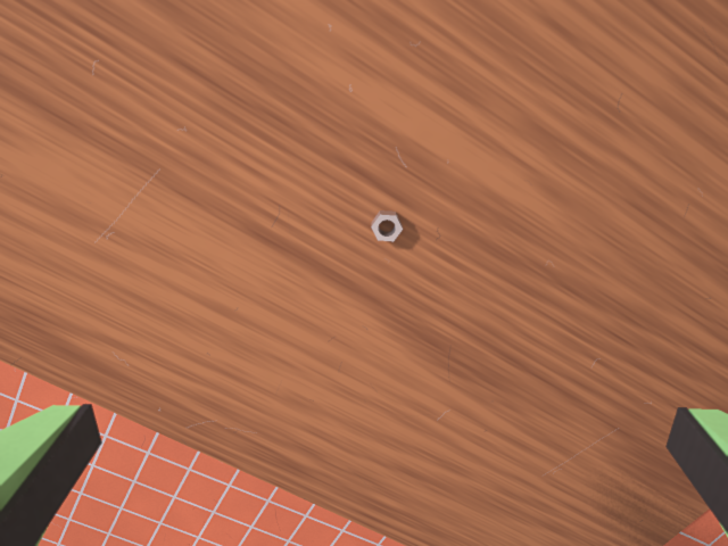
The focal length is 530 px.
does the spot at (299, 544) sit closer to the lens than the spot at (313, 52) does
no
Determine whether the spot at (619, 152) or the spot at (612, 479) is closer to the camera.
the spot at (619, 152)
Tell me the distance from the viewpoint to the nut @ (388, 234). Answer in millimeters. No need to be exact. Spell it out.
one hundred eighty-eight millimetres
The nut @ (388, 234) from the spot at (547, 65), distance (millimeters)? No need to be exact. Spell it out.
seventy-five millimetres
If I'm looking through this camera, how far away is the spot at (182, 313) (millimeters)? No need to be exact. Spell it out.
two hundred seven millimetres
